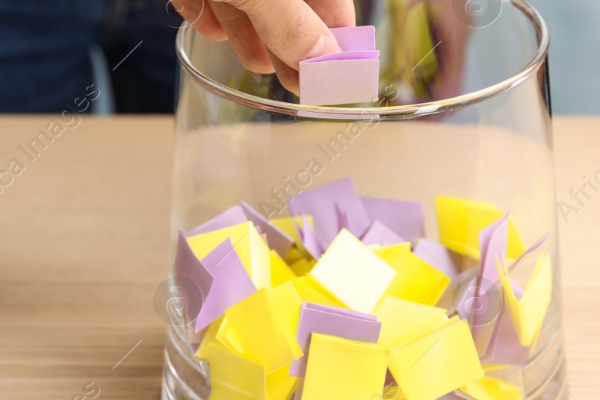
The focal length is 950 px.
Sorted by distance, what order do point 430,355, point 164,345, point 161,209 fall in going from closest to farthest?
point 430,355 < point 164,345 < point 161,209

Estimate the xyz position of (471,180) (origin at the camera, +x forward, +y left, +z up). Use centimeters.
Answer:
(44, -8, 1)

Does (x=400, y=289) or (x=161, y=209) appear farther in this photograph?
(x=161, y=209)

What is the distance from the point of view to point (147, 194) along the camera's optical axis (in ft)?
2.31

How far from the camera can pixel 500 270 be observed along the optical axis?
0.43 meters

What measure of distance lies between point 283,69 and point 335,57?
0.11 feet

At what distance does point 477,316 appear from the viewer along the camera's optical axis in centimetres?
42

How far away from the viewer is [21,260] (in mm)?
632

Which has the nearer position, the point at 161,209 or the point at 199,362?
the point at 199,362

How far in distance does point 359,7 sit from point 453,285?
0.18 meters

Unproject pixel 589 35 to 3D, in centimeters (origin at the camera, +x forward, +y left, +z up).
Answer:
(205, -63, 36)

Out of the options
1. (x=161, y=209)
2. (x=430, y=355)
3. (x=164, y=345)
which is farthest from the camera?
(x=161, y=209)

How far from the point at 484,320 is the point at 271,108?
0.14 meters

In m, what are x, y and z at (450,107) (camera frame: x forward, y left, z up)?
(0.38, -0.06, 0.04)

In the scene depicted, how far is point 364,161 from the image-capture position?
1.53 feet

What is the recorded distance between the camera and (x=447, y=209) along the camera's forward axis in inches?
18.3

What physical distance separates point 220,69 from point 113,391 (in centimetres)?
19

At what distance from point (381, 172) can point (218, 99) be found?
10 cm

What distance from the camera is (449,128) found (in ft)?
1.33

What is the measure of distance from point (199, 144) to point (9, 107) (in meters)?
0.61

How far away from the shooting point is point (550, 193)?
47cm

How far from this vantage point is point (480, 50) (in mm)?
512
